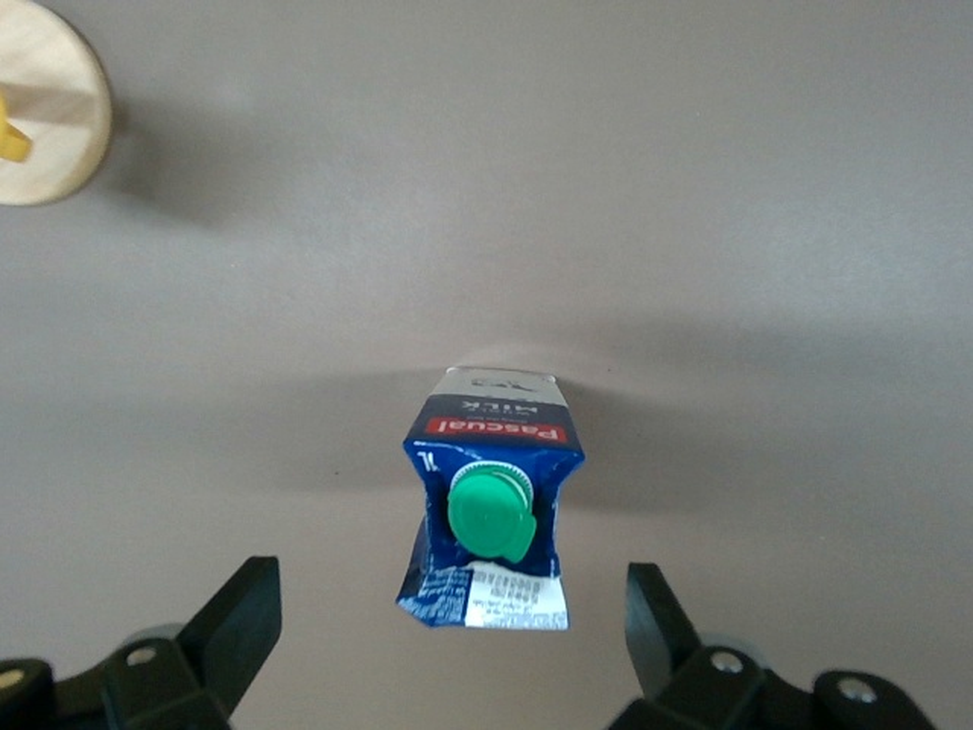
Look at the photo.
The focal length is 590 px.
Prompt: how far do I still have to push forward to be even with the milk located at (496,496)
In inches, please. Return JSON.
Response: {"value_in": 1.8}

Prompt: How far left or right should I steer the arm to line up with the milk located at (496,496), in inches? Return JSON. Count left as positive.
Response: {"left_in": -0.5}

